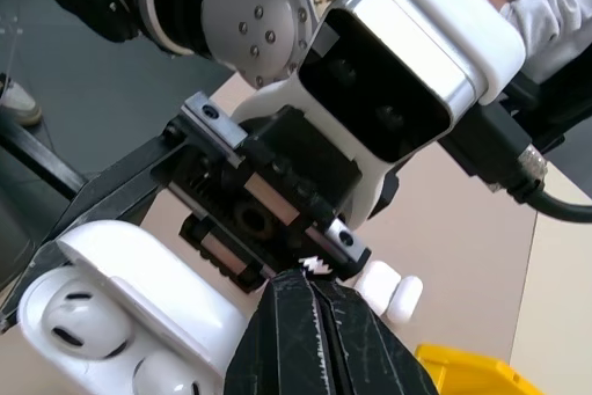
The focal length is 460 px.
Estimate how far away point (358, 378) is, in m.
0.06
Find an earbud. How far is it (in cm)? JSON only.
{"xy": [88, 326], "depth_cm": 9.2}
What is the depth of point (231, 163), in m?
0.13
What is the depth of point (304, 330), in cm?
6.9
